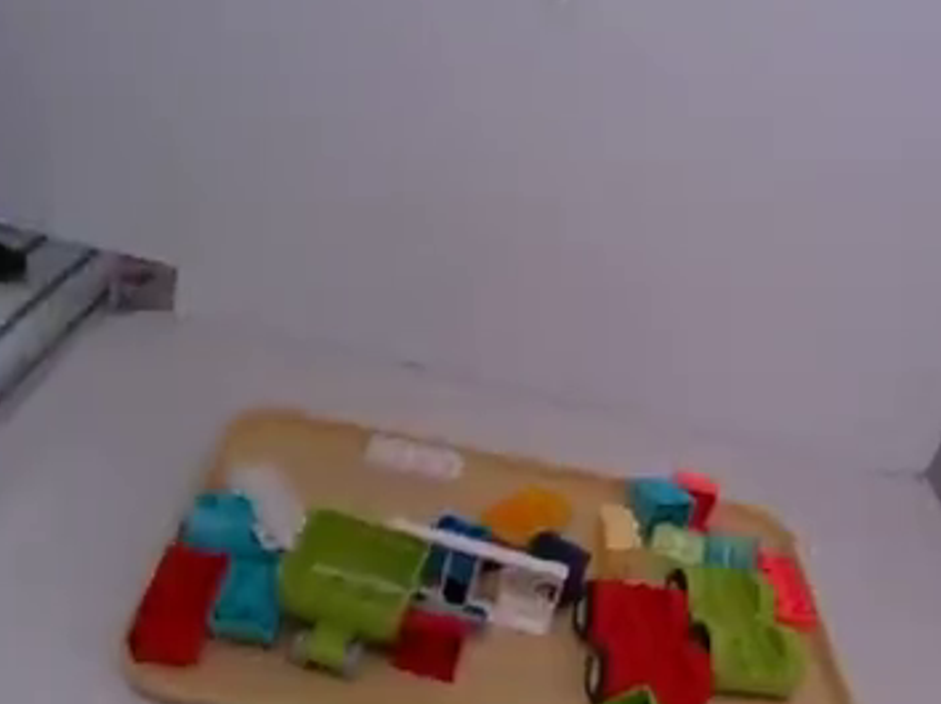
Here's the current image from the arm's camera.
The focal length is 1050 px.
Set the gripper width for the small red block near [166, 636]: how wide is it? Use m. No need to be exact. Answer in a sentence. For the small red block near [166, 636], the width is 0.03 metres.
